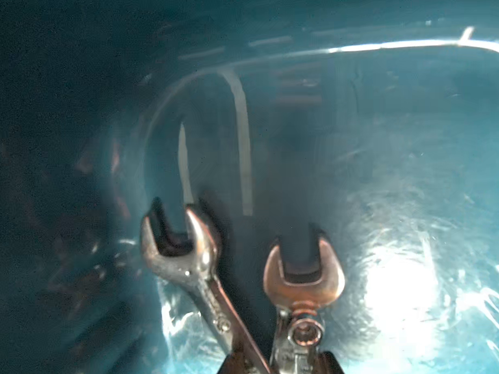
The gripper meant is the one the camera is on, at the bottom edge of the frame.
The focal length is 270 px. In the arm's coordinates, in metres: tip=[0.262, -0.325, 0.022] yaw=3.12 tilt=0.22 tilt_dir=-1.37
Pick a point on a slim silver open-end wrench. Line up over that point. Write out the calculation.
Slim silver open-end wrench: pixel (191, 269)
Where the gripper would land: (280, 360)
Error right in the image ≈ -0.030 m
Error up in the image ≈ 0.032 m
Image right, in the arm's axes = (cos(yaw), sin(yaw)) = (cos(3.12), sin(3.12)) = (-1.000, 0.022)
Image up, in the arm's axes = (-sin(yaw), cos(yaw)) = (-0.022, -1.000)
Move = error right · image right + error up · image up = -0.030 · (-1.000, 0.022) + 0.032 · (-0.022, -1.000) = (0.029, -0.033) m
Target = tip + move = (0.262, -0.325) + (0.029, -0.033) = (0.291, -0.358) m
Distance to move = √(0.029² + (-0.033)²) = 0.044 m
Lined up before the move (within 0.02 m)? 0.044 ≥ 0.02, so no
